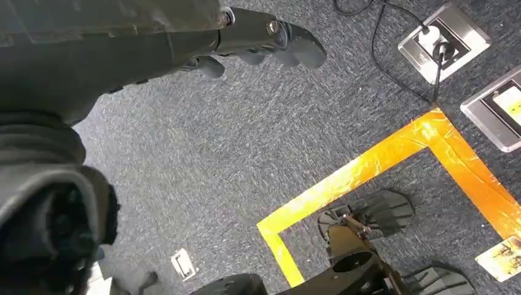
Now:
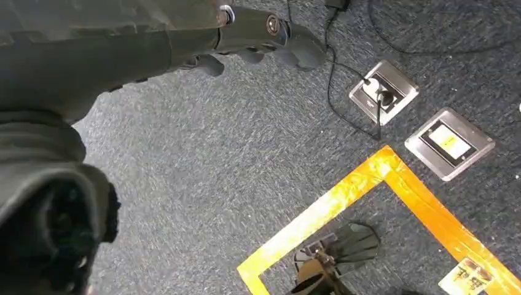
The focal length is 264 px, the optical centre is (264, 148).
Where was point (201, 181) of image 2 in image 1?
[222, 136]
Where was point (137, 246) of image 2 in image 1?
[157, 195]
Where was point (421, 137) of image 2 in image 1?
[482, 100]
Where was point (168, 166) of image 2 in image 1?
[187, 118]
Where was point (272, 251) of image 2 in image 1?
[294, 211]
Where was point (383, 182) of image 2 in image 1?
[427, 148]
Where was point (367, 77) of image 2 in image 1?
[426, 24]
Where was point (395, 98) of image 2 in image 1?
[457, 51]
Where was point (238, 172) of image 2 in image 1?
[261, 128]
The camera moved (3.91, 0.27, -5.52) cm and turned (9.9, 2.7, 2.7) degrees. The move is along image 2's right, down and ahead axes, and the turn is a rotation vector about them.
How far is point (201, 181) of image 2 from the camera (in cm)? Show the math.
In image 1: (222, 136)
Lens distortion: small
With the camera's turn undone = (222, 136) rotated by (-9.9, -2.7, -2.7) degrees = (209, 184)
Disparity in x = 209 - 201 = 8 px, too small to triangulate
Estimated depth ≈ 91.7 cm
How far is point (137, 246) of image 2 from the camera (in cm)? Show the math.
In image 1: (157, 195)
Lens distortion: small
With the camera's turn undone = (157, 195) rotated by (-9.9, -2.7, -2.7) degrees = (140, 251)
Disparity in y = 251 - 246 = 5 px, too small to triangulate
Estimated depth ≈ 108.9 cm
